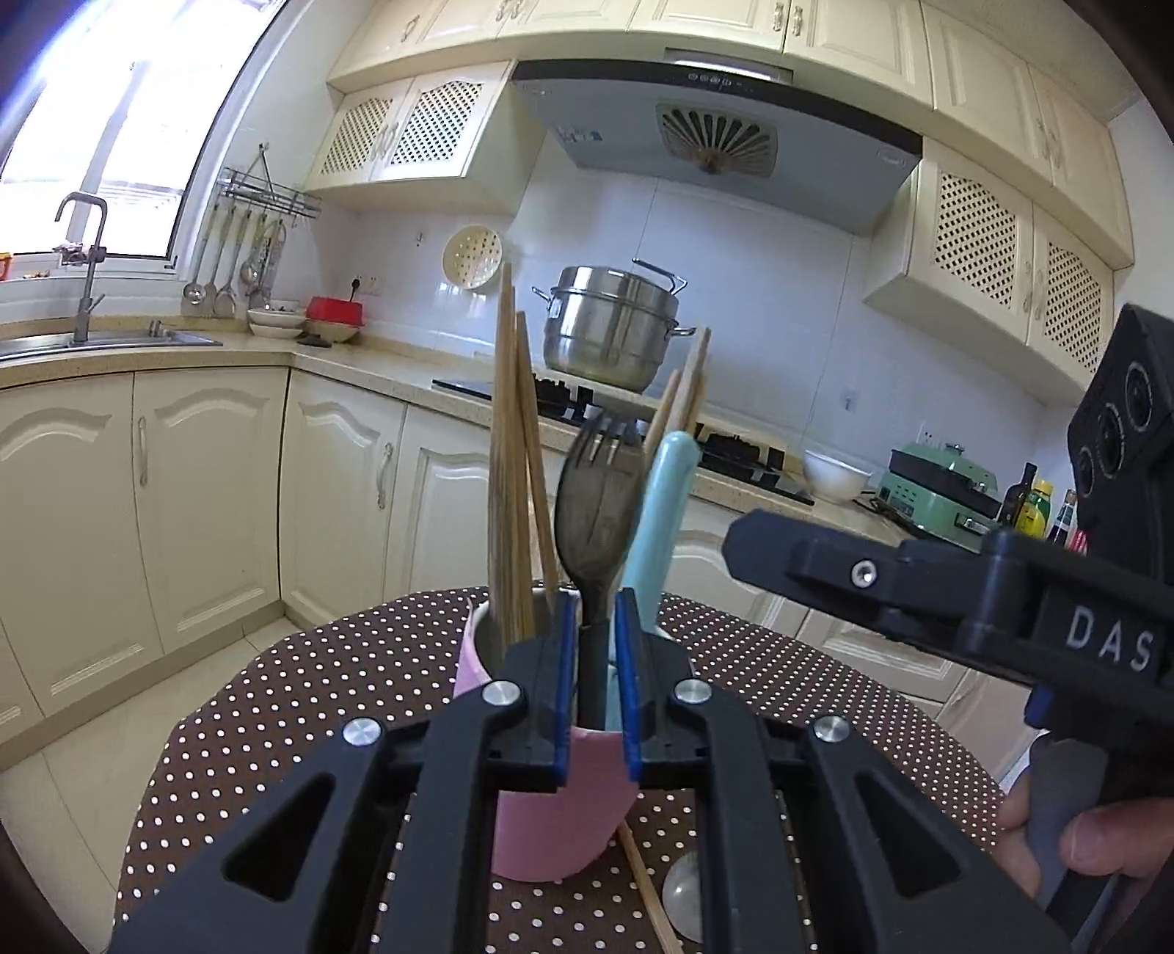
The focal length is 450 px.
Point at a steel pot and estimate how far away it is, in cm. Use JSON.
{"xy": [609, 319], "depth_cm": 82.2}
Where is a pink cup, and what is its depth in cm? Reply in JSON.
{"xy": [548, 836], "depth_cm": 12.7}
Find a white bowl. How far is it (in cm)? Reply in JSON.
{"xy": [833, 481], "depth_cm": 76.6}
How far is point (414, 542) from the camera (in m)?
0.837
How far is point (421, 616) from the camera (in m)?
0.302
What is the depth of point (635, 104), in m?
0.696
